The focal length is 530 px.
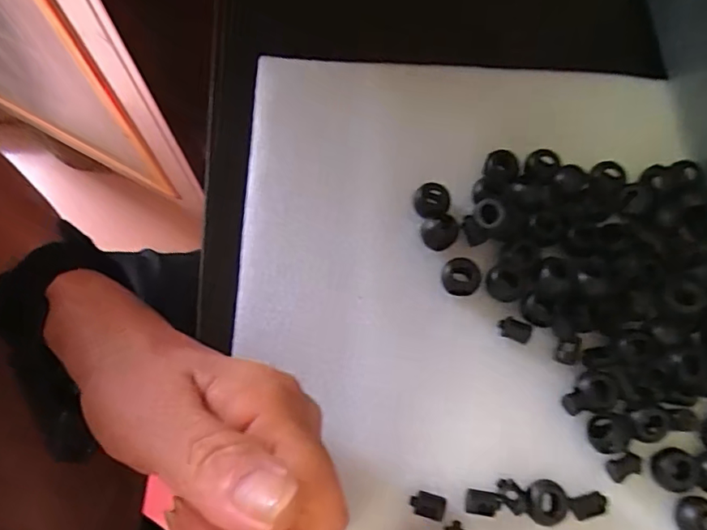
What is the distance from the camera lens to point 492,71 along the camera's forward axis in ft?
0.942

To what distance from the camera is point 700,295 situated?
23.1cm

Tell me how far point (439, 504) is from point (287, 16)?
0.335m

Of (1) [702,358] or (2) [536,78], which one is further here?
(2) [536,78]

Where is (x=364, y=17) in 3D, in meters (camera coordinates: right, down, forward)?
(0.007, -0.158, 0.341)

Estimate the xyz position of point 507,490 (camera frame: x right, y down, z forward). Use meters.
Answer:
(0.063, 0.093, 0.219)

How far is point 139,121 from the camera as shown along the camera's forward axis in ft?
2.190

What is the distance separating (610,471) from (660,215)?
11.8 cm

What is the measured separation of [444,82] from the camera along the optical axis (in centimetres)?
28.3

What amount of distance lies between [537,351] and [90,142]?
83.2cm

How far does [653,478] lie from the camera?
8.88 inches

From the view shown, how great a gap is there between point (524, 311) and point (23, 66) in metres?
0.776

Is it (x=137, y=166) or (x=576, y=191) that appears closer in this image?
(x=576, y=191)

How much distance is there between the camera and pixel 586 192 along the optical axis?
25.9 centimetres

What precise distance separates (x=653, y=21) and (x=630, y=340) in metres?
0.252

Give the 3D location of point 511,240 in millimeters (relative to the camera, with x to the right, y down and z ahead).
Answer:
(73, -12, 249)

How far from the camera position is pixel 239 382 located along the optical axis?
17.0cm

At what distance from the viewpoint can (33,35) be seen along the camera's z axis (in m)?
0.588

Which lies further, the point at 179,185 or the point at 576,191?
the point at 179,185

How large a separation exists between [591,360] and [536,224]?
0.215 ft

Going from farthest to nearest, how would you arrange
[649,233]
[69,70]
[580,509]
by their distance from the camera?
1. [69,70]
2. [649,233]
3. [580,509]

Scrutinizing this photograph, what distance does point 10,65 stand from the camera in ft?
2.478

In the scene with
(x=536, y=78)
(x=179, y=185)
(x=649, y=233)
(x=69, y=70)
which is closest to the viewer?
(x=649, y=233)
